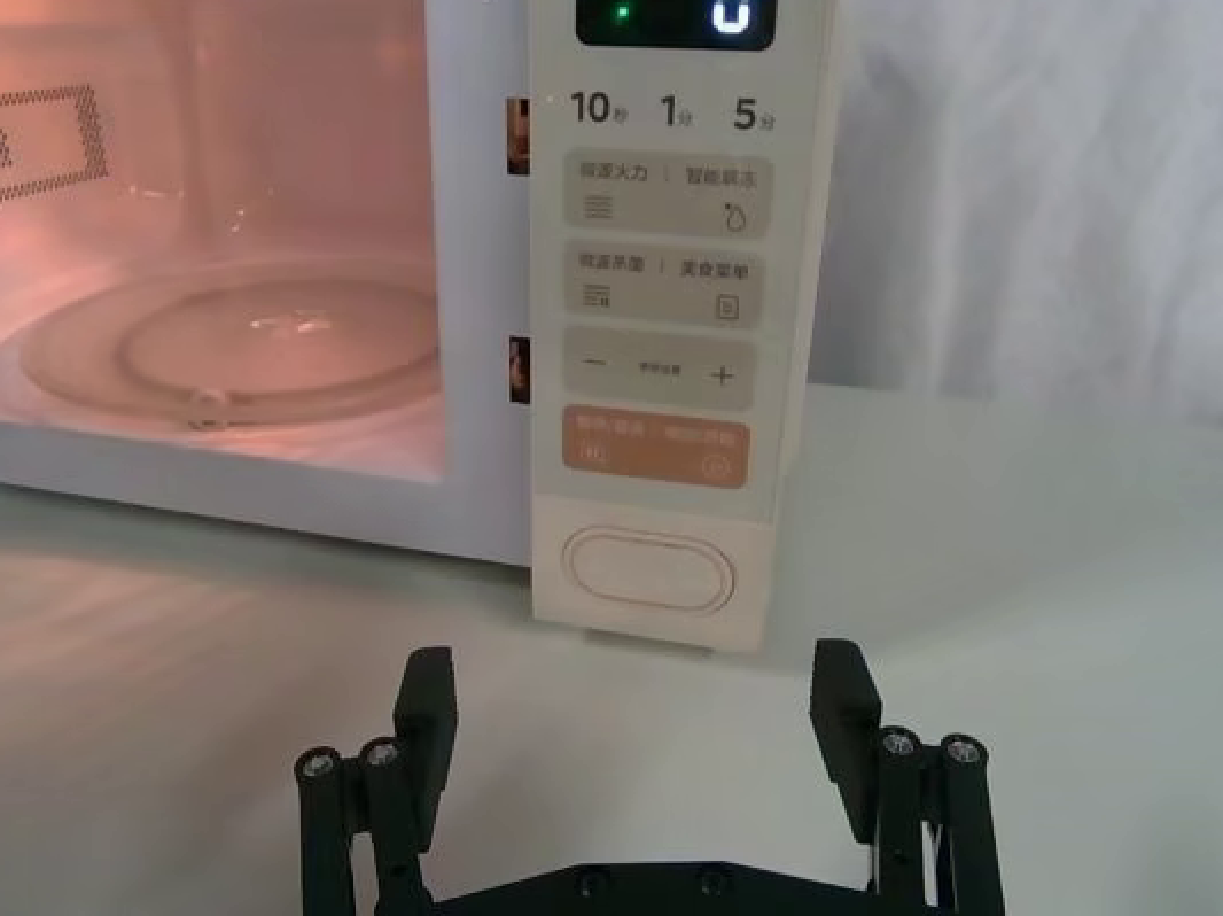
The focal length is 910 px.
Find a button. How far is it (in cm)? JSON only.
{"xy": [643, 568], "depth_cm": 30.1}
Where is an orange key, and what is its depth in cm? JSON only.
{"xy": [655, 446], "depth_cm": 28.3}
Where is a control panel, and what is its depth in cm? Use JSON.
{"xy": [682, 253], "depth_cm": 25.9}
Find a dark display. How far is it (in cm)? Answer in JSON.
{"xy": [678, 1], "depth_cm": 23.4}
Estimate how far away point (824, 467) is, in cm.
45.7
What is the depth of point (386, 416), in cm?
39.4
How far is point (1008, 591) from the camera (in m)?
0.37
